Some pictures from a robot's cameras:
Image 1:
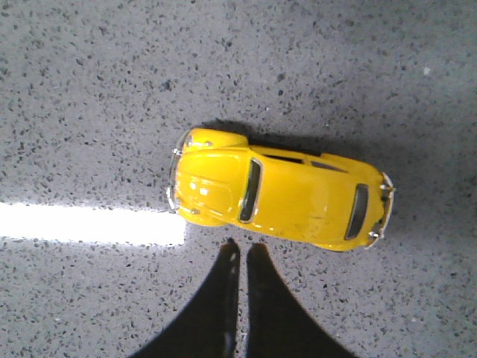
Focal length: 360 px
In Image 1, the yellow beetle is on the right.
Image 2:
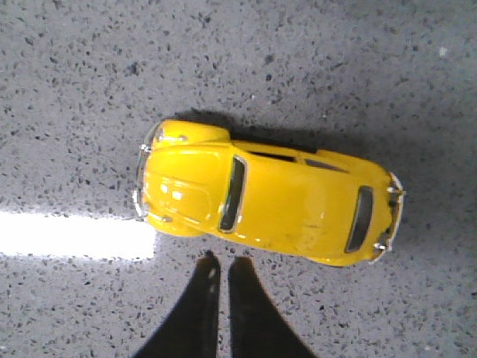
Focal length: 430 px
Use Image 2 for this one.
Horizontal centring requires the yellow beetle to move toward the left.
